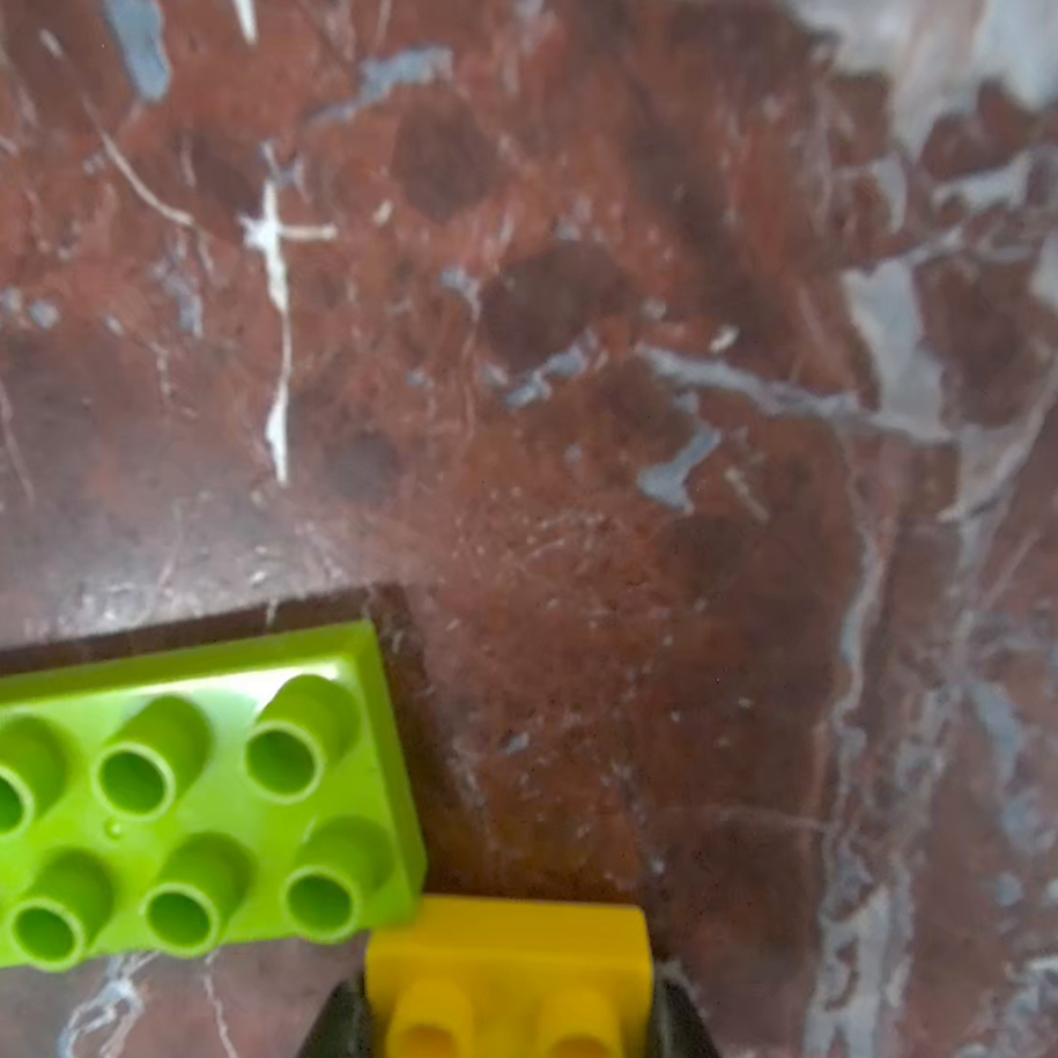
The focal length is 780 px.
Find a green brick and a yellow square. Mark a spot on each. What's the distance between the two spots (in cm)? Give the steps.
Green brick: pixel (160, 801), depth ≈ 8.1 cm
Yellow square: pixel (507, 989), depth ≈ 8.6 cm
Difference across the image ≈ 4.2 cm
Depth difference = 8.6 - 8.1 = 0.5 cm
Total distance = sqrt(difference across the image^2 + depth difference^2) = sqrt(4.2^2 + 0.5^2) = 4.2 cm
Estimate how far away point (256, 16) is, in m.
0.07
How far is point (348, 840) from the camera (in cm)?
8.4
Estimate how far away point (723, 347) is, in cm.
7.8
